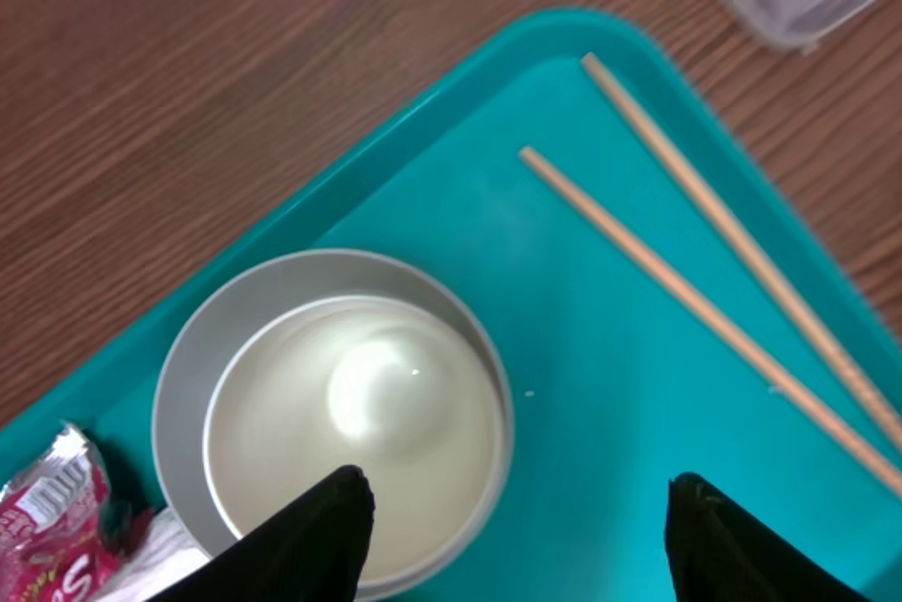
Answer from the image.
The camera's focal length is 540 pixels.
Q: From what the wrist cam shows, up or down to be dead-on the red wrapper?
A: down
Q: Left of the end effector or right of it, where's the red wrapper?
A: left
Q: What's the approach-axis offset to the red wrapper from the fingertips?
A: 7.3 cm
